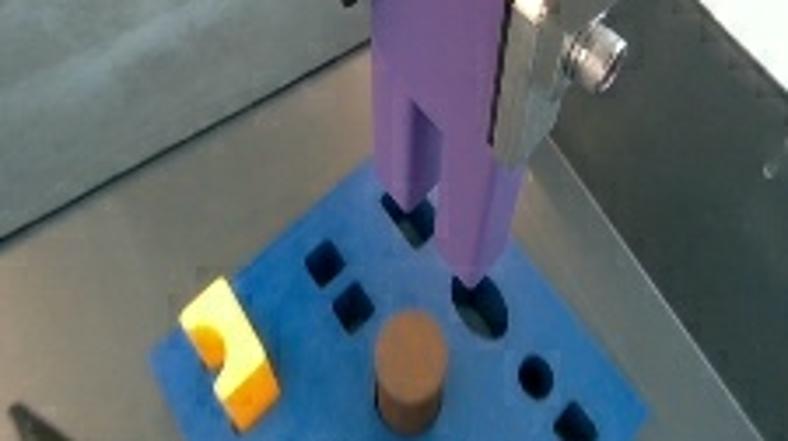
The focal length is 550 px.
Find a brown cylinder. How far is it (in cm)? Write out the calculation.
Location: (411, 355)
Opposite edges: (376, 372), (443, 372)
Span in the image = 443 - 376 = 67 px
True span ≈ 3.7 cm
Distance = focal length × true span / span in the image = 550 × 3.7 / 67 = 30.4 cm
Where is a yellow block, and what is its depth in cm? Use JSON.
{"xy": [215, 323], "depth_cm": 30.9}
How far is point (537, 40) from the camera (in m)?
0.11
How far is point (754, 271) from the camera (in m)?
0.37
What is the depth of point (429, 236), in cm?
43.7
